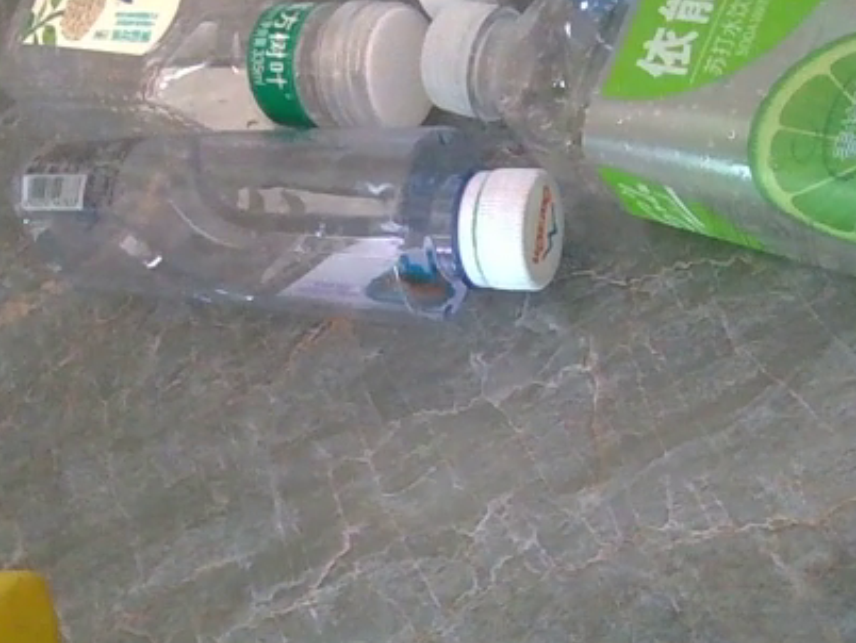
### Going from the top of the image toward the bottom, which do you get to later: the green label seen at (275, 39) or the blue-labelled bottle seen at (341, 220)?
the blue-labelled bottle

### If the photo were rotated a quarter turn clockwise, would the green label seen at (275, 39) end up nearer the top or bottom?
top

